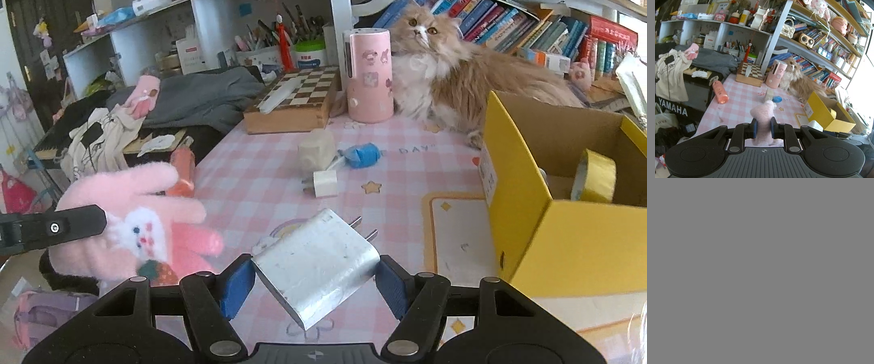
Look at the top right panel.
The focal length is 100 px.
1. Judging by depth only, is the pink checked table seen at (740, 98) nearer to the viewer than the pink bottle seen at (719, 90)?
No
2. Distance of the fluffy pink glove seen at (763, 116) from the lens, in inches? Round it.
5 inches from the camera.
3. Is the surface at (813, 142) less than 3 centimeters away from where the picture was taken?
No
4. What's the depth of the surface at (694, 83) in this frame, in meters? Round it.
Approximately 0.44 meters.
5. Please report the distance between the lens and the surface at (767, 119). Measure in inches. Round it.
Depth: 5 inches.
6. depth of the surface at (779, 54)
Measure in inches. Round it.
I'd say 30 inches.
